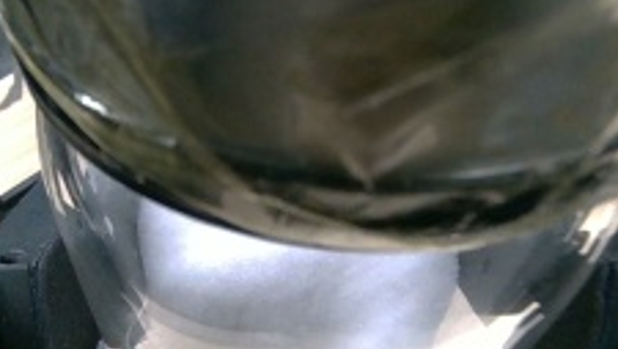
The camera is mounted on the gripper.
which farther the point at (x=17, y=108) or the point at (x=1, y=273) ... the point at (x=17, y=108)
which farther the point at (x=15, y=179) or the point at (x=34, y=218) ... the point at (x=15, y=179)
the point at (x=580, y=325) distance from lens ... 3.2 inches
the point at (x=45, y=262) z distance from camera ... 2.8 inches
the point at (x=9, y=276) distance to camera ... 2.7 inches
